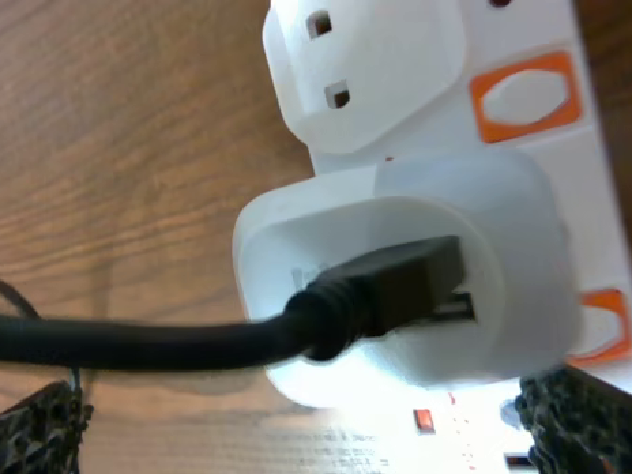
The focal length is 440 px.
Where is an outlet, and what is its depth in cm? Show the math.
Pixel: (364, 55)
Edge pixels: (273, 76), (459, 76)
Apparent span = 459 - 273 = 186 px
Actual span ~ 4.7 cm
Distance from the camera = focal length * actual span / apparent span = 440 * 4.7 / 186 = 11.1 cm
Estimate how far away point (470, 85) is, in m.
0.100
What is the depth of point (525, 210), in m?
0.073
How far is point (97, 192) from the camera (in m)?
0.200
